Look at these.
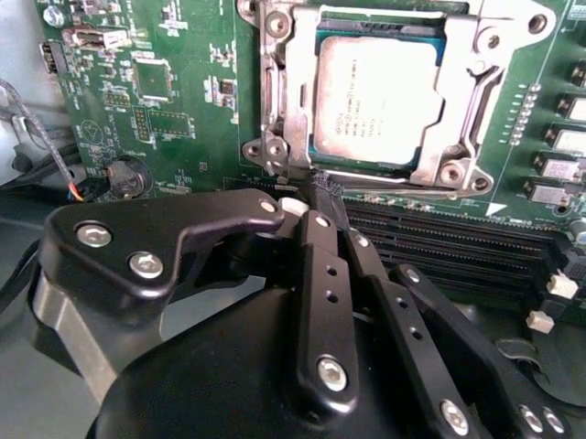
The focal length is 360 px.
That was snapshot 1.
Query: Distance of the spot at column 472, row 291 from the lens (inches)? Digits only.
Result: 6.6
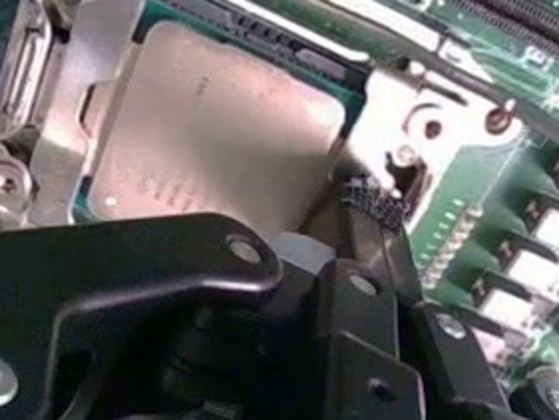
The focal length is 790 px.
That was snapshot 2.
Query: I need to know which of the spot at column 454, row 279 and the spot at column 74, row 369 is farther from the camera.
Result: spot at column 454, row 279
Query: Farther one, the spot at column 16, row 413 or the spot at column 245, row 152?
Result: spot at column 245, row 152
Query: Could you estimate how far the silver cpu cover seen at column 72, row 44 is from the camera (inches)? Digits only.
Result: 5.7
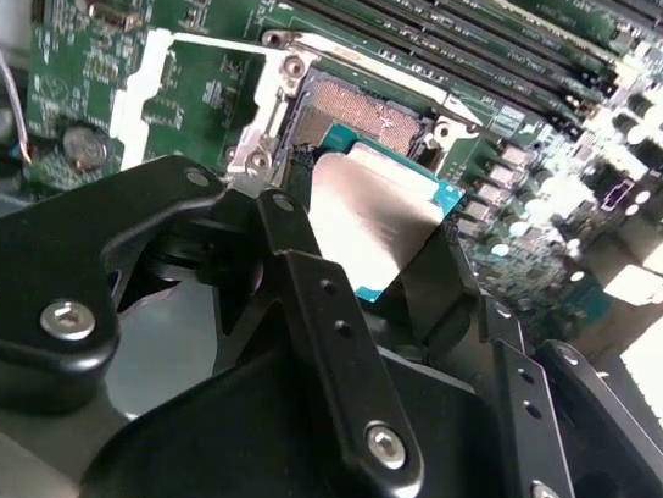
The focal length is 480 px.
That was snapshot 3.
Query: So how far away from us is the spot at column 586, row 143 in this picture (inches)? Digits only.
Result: 8.5
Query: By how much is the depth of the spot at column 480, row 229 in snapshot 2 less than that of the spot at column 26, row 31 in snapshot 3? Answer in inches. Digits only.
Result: 1.9
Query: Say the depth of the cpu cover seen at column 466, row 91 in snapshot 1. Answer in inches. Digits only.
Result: 4.8
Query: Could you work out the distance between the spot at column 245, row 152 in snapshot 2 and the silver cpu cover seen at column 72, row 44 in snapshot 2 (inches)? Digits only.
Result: 1.4
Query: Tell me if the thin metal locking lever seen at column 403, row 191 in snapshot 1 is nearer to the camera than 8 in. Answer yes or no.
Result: yes
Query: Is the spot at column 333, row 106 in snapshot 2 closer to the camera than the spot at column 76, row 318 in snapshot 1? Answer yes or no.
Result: no
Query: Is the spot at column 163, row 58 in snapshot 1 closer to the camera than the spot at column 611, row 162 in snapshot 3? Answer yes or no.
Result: yes
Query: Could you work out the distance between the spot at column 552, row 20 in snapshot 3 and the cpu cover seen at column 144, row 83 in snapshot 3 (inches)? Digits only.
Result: 6.2
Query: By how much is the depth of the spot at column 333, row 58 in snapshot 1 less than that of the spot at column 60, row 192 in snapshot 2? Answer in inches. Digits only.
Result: 1.3
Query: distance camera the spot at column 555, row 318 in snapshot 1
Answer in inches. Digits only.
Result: 5.7
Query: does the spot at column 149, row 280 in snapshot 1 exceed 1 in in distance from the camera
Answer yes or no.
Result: yes
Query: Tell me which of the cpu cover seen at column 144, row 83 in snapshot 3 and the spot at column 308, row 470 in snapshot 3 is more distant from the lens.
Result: cpu cover seen at column 144, row 83 in snapshot 3
